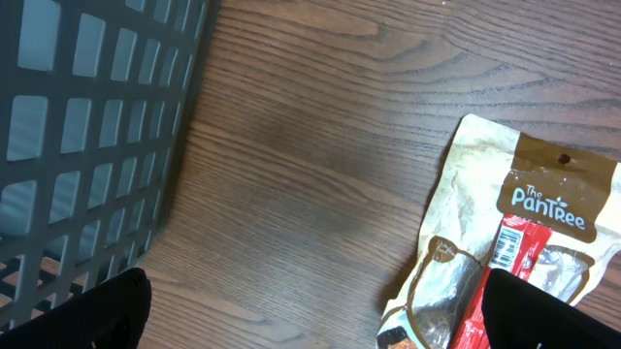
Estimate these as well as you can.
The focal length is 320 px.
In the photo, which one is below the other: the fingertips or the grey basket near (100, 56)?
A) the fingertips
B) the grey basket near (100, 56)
A
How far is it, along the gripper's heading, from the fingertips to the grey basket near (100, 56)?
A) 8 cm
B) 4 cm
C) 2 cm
A
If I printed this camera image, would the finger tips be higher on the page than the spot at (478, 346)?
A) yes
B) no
A
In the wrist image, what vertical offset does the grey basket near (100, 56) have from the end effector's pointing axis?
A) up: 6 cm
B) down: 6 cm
A
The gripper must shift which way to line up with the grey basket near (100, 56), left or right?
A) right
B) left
B
